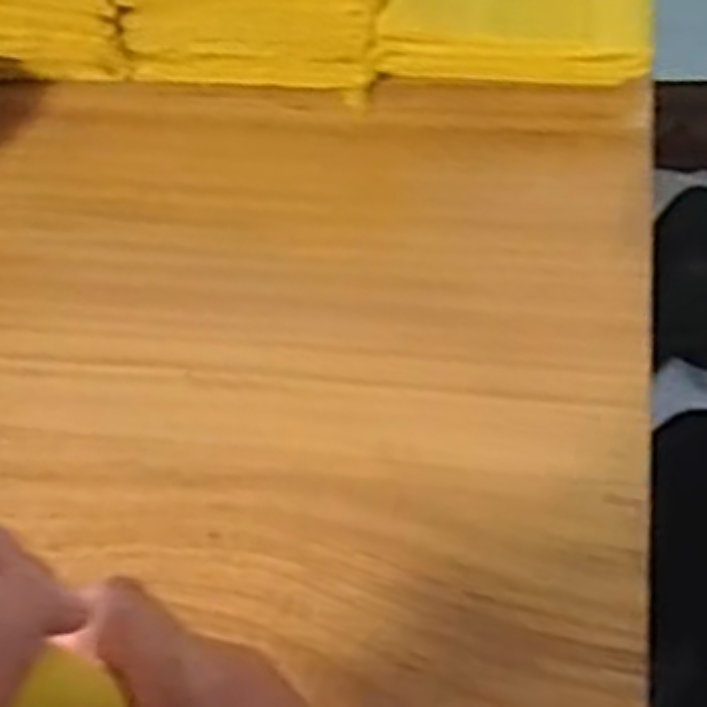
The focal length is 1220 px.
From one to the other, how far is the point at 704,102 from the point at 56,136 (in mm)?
702

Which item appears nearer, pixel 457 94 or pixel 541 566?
pixel 541 566

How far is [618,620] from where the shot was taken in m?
0.437

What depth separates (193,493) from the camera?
0.479 metres

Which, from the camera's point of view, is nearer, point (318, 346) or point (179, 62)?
point (318, 346)

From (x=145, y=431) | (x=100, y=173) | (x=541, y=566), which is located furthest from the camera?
(x=100, y=173)

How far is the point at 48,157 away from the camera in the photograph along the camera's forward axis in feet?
1.849

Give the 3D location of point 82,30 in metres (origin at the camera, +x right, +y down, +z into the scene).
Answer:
(-0.125, -0.149, 0.552)

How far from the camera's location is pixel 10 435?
0.499 m

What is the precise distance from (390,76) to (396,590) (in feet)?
0.819

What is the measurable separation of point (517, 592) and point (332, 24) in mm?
264

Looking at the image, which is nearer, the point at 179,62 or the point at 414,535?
the point at 414,535

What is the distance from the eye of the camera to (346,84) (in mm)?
571

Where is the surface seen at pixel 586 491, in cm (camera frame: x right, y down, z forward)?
(8.7, 5.1, 46.2)

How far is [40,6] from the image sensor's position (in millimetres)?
549

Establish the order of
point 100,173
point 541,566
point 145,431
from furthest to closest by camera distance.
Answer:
1. point 100,173
2. point 145,431
3. point 541,566

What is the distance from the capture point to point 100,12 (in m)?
0.547

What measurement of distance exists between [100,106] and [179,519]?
0.717ft

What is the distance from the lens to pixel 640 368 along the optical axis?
1.586ft

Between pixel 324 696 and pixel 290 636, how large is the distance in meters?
0.025

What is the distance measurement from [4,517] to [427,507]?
161 millimetres

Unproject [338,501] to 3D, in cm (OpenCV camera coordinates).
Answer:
(-0.6, 5.6, 47.3)

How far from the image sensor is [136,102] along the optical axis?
58.2 cm
